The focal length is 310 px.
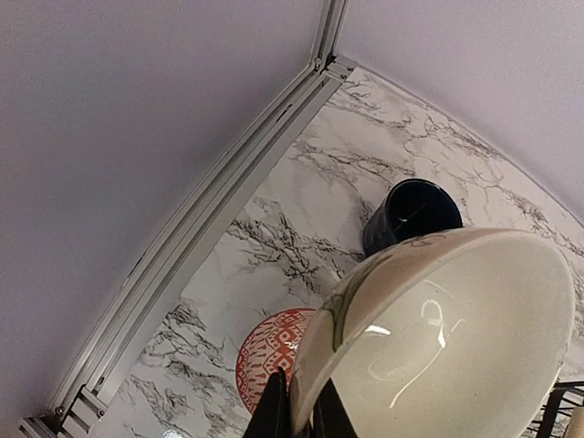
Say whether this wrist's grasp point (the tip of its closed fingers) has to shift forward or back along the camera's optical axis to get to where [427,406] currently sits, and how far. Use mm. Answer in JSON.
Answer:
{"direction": "forward", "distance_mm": 23}

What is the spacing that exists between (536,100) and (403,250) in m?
0.491

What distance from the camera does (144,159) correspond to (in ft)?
0.848

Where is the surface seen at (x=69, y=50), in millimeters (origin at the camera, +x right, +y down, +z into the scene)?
(-133, -101, 125)

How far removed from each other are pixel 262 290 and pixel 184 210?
0.439 ft

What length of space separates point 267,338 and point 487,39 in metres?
0.489

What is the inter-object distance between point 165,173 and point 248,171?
11.1 cm

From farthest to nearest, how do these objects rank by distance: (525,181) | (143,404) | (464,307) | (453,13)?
(525,181) > (453,13) > (143,404) > (464,307)

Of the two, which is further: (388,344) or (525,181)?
(525,181)

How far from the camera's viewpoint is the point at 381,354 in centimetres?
12.1

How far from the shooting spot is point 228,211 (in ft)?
1.159

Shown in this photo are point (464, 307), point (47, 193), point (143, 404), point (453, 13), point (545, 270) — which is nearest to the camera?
point (545, 270)

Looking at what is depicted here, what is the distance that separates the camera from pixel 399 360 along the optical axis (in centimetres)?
12.3

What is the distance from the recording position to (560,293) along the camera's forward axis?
8.4 cm

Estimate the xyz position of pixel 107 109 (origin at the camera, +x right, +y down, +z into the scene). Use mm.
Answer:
(-137, -84, 182)

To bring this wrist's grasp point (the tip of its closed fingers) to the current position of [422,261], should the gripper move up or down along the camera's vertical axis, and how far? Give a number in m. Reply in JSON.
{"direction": "up", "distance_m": 0.045}

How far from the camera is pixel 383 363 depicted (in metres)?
0.121

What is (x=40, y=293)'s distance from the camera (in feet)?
0.634

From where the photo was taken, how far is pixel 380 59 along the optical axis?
474mm

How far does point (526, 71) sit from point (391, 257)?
1.555 ft

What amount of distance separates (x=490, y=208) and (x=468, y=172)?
6.7cm

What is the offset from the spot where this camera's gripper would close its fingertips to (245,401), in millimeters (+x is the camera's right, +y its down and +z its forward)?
(-46, 96, 137)

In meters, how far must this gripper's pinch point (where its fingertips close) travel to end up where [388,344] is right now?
0.048

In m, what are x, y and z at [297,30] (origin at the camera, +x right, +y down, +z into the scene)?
(-0.001, -0.285, 0.391)

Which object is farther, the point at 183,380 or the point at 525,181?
the point at 525,181

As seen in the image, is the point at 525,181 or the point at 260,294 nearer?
the point at 260,294

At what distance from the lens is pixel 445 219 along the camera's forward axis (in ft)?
0.997
